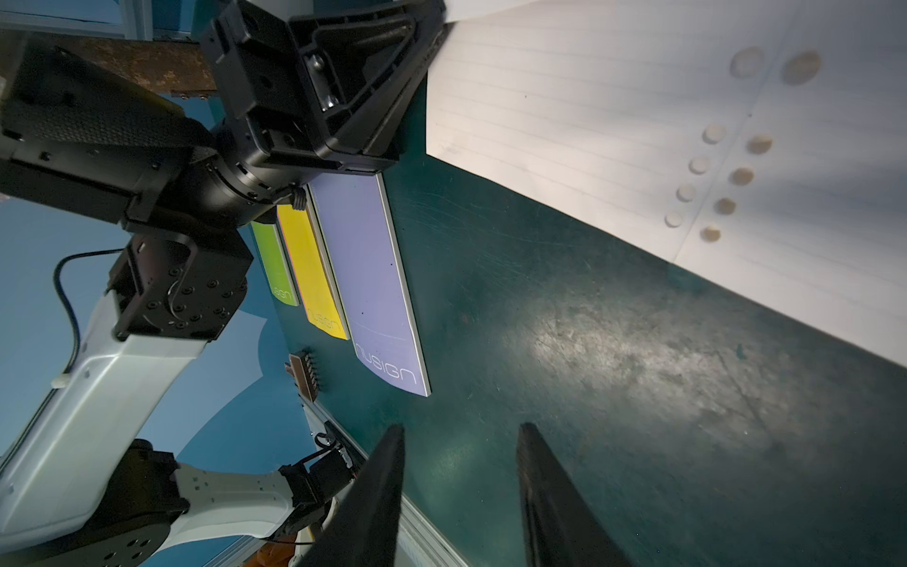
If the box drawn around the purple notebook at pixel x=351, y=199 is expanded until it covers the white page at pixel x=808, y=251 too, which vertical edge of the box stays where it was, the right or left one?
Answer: left
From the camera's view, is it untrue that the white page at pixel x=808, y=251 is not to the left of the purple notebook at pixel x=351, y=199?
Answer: no
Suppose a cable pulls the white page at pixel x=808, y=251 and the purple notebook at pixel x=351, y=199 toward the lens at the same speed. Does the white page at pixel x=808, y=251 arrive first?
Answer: yes
